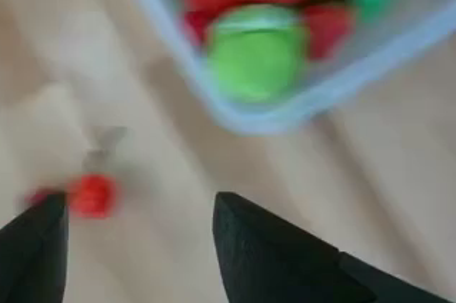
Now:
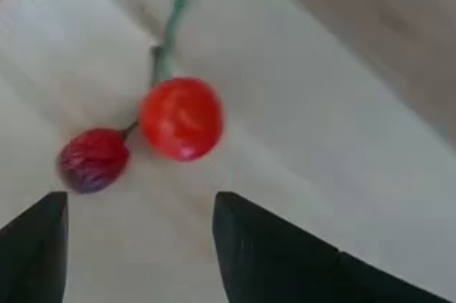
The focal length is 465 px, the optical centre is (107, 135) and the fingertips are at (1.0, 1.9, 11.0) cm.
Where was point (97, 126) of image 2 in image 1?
[48, 185]
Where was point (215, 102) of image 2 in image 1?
[109, 191]
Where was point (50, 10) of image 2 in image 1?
[44, 115]
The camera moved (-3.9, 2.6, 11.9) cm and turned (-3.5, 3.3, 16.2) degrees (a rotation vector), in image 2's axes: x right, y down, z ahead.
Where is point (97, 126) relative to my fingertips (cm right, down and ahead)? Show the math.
In image 1: (48, 185)
Lens distortion: small
With the camera's turn undone = (48, 185) rotated by (3.5, -3.3, -16.2) degrees = (34, 175)
Parallax in x = 34 − 97 = -63 px
Pixels from centre = 34 − 107 = -73 px
Depth = (focal length × move right − pixels from centre × move ahead) ÷ parallax = (465 × (-3.9) − (-73) × 11.9) ÷ (-63) = (-1813.5 − (-868.7)) ÷ (-63) = -944.8 ÷ (-63) = 15.0 cm
Right of the camera = (x − centre x) × depth ÷ focal length = (97 − 107) × 15.0 ÷ 465 = -0.3 cm
Down from the camera = (y − centre y) × depth ÷ focal length = (126 − 135) × 15.0 ÷ 465 = -0.3 cm
Offset = (right, down, depth) − fingertips = (-0.3, -0.3, 15.0) − (1.0, 1.9, 11.0) = (-1.3, -2.2, 4.0) cm
Would closing now pinch that exact spot? no
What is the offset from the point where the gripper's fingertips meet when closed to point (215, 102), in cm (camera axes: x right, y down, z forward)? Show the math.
In image 1: (109, 191)
Lens distortion: small
With the camera's turn undone = (109, 191) rotated by (3.5, -3.3, -16.2) degrees = (94, 164)
Parallax in x = 94 − 215 = -121 px
Pixels from centre = 94 − 107 = -13 px
Depth = (focal length × move right − pixels from centre × move ahead) ÷ parallax = (465 × (-3.9) − (-13) × 11.9) ÷ (-121) = (-1813.5 − (-154.7)) ÷ (-121) = -1658.8 ÷ (-121) = 13.7 cm
Right of the camera = (x − centre x) × depth ÷ focal length = (215 − 107) × 13.7 ÷ 465 = 3.2 cm
Down from the camera = (y − centre y) × depth ÷ focal length = (102 − 135) × 13.7 ÷ 465 = -1.0 cm
Offset = (right, down, depth) − fingertips = (3.2, -1.0, 13.7) − (1.0, 1.9, 11.0) = (2.2, -2.9, 2.7) cm
Would closing now pinch that exact spot? no
